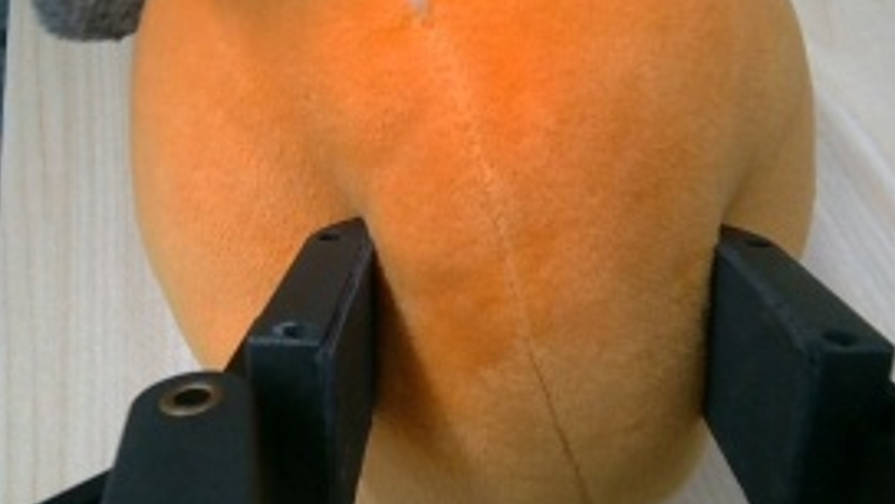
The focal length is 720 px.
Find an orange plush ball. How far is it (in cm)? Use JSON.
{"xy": [472, 47], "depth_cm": 8.0}
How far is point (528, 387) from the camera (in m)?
0.085
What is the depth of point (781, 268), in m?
0.082
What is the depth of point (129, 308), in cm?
18.3
